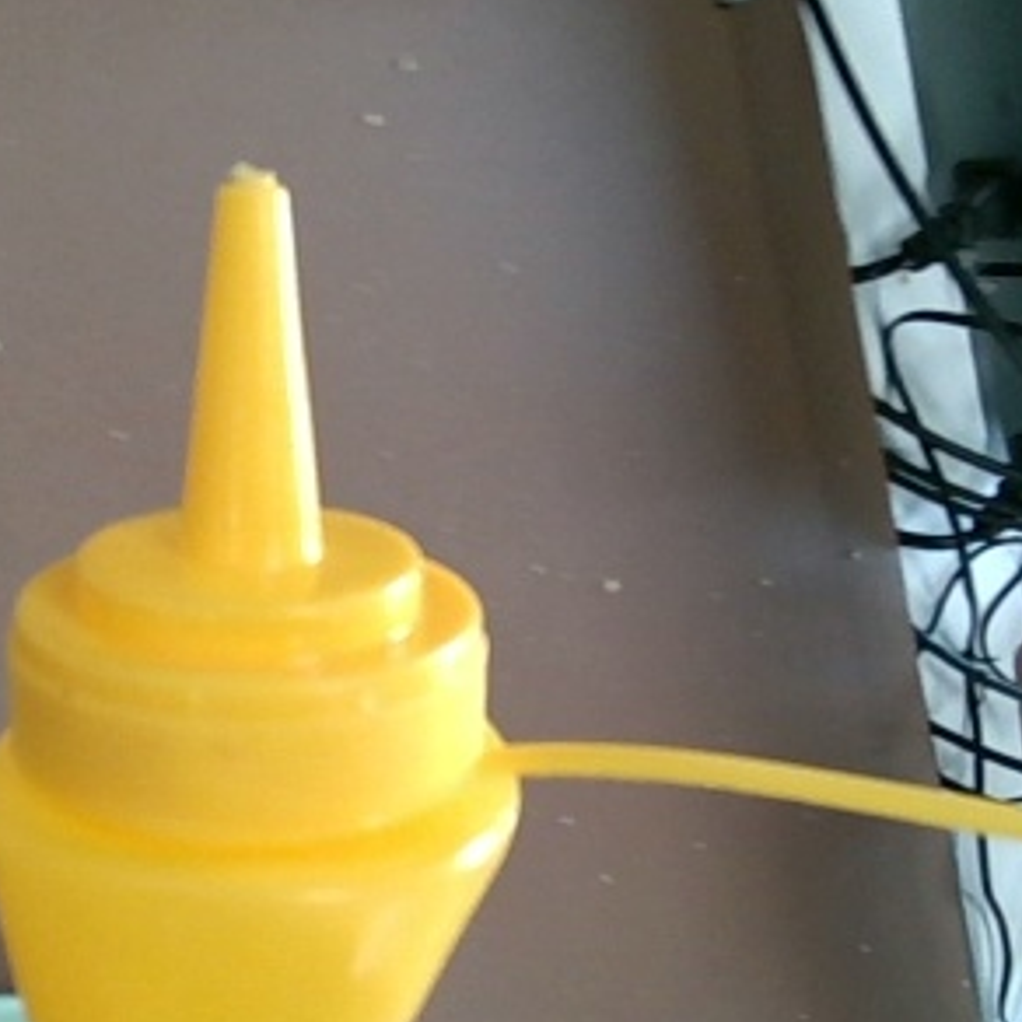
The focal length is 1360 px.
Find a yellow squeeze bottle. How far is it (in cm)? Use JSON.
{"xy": [246, 803], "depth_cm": 10.2}
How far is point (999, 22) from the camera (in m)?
0.468
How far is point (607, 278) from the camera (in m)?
0.433
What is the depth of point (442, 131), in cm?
38.4
